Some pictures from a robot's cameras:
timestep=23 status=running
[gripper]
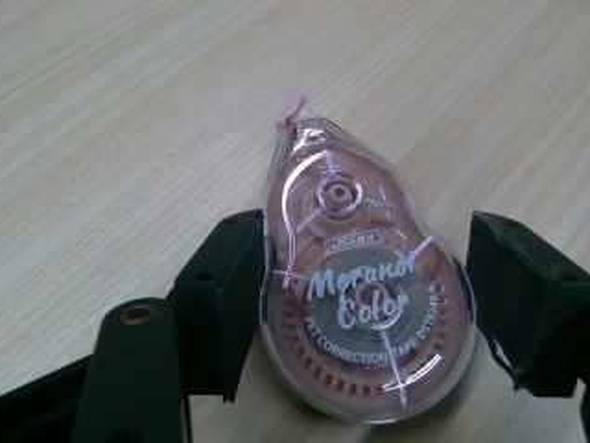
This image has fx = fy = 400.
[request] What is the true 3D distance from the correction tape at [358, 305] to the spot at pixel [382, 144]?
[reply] 6.7 cm.
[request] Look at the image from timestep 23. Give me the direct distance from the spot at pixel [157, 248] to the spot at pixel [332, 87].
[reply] 8.0 cm.
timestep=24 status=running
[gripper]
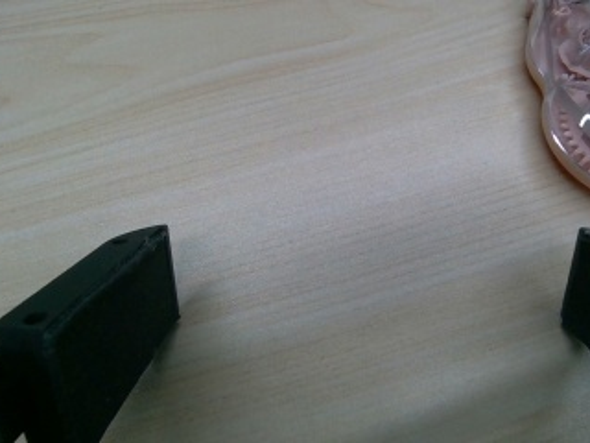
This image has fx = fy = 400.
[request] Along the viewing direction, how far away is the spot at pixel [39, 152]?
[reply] 13.0 cm.
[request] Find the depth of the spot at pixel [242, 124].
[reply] 12.7 cm.
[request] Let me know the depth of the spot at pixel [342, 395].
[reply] 9.3 cm.
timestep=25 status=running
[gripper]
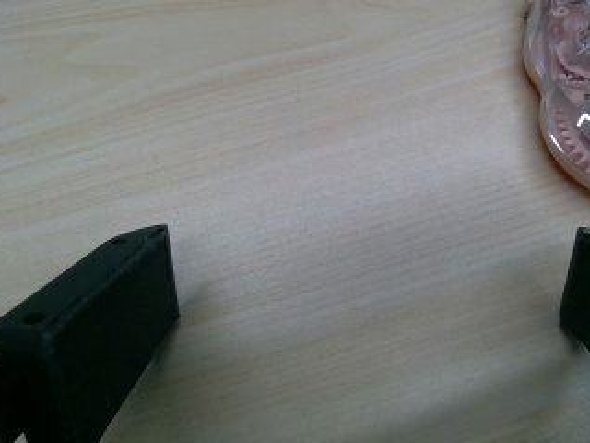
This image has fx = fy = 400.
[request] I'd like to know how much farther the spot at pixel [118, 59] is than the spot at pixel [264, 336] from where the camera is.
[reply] 4.4 cm.
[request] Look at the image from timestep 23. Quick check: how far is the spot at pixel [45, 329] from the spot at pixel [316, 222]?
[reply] 7.7 cm.
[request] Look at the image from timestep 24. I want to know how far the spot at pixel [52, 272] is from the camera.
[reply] 11.3 cm.
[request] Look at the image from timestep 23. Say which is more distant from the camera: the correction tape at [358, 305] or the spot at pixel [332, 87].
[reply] The spot at pixel [332, 87].
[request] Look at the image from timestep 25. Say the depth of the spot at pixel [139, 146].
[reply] 12.7 cm.
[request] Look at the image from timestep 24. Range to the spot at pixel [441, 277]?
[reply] 10.1 cm.
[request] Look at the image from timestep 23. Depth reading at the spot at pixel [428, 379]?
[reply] 7.7 cm.
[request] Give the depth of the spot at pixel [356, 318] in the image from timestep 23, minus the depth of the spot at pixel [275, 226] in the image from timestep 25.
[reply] -3.3 cm.
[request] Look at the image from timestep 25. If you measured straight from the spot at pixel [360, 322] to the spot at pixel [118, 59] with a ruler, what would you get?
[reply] 12.1 cm.
